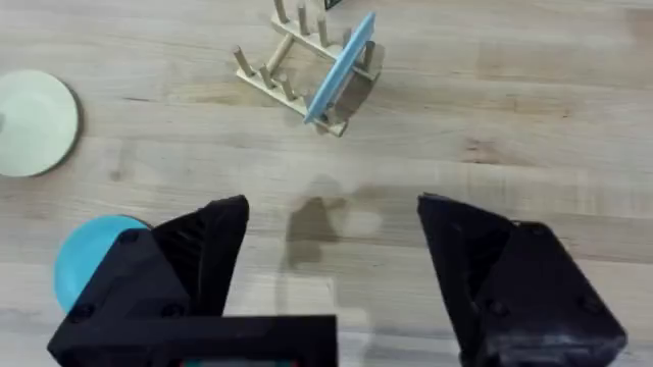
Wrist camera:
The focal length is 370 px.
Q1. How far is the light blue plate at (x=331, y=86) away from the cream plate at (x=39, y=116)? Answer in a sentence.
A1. The light blue plate at (x=331, y=86) and the cream plate at (x=39, y=116) are 0.334 metres apart.

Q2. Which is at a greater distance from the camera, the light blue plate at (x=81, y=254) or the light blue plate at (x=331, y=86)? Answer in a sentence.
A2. Of the pair the light blue plate at (x=81, y=254) and the light blue plate at (x=331, y=86), the one farther out is the light blue plate at (x=81, y=254).

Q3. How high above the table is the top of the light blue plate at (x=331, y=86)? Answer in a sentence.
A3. Measured up from the table, the highest point of the light blue plate at (x=331, y=86) is at 0.115 metres.

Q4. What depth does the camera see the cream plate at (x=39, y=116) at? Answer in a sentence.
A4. Relative to the camera, the cream plate at (x=39, y=116) sits at a depth of 0.402 metres.

